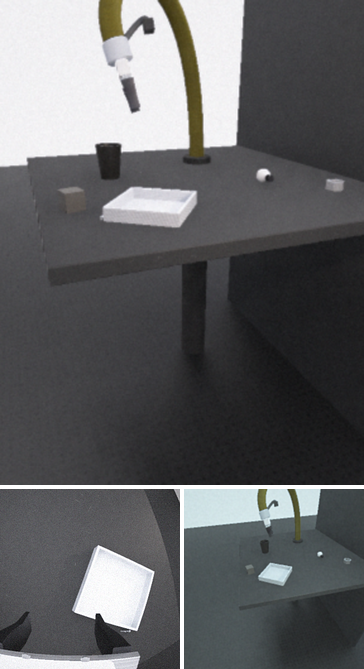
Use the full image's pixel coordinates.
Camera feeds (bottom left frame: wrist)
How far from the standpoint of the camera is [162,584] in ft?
1.331

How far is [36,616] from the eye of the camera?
12.21 inches

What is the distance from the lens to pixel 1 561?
293 millimetres

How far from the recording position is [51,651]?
1.032ft

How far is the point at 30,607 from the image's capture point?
1.008 ft

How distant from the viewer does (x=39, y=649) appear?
30.8 centimetres

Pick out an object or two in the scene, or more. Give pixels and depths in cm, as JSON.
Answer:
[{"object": "tray", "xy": [113, 589], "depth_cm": 35.9}]

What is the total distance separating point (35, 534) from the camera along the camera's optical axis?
31.6 cm

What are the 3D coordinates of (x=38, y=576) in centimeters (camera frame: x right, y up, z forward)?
(-10.4, 0.4, 31.5)

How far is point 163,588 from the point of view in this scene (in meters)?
0.406

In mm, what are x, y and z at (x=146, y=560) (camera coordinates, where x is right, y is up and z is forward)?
(146, 45, 394)
